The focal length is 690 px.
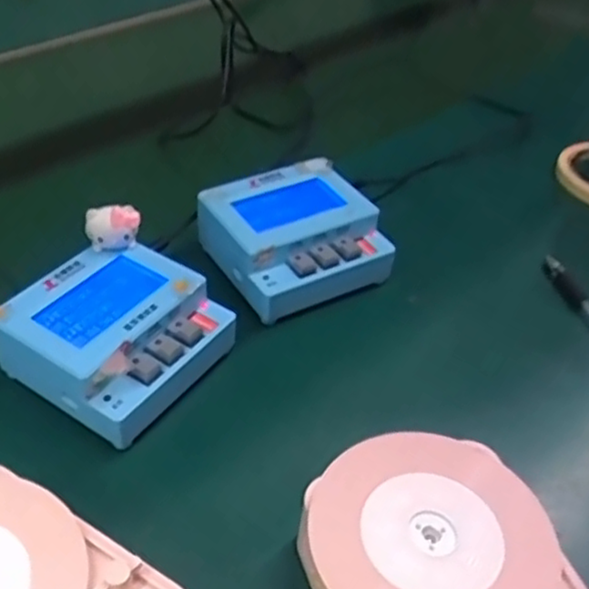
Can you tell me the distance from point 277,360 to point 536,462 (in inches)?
6.50

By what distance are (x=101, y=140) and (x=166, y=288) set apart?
32.4 centimetres

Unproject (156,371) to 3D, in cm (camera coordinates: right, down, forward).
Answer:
(-7.5, 4.2, 37.0)

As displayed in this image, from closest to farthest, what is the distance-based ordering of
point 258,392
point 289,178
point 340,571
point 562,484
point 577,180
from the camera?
point 340,571, point 562,484, point 258,392, point 289,178, point 577,180

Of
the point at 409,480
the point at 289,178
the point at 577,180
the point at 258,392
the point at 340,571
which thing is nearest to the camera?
the point at 340,571

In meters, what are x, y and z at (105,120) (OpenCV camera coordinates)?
(-0.185, -0.170, 0.675)

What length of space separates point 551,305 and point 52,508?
346 millimetres

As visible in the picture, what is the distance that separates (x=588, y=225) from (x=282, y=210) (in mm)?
274

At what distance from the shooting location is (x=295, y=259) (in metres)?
0.444

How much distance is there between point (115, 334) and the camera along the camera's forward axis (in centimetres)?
36.7

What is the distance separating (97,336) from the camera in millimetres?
369

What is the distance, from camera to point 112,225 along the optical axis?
405 mm

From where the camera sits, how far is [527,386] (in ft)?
1.448

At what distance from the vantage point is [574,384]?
438 mm

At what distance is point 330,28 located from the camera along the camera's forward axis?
1142 mm

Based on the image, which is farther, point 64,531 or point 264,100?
point 264,100

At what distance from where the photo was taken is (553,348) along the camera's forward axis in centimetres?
45.6

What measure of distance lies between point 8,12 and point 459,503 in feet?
3.400

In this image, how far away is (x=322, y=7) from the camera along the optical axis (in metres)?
1.133

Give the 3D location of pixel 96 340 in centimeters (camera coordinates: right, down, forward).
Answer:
(-10.6, 2.4, 36.5)

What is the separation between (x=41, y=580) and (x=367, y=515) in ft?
0.440

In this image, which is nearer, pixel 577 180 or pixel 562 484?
pixel 562 484

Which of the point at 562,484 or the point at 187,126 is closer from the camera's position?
the point at 562,484
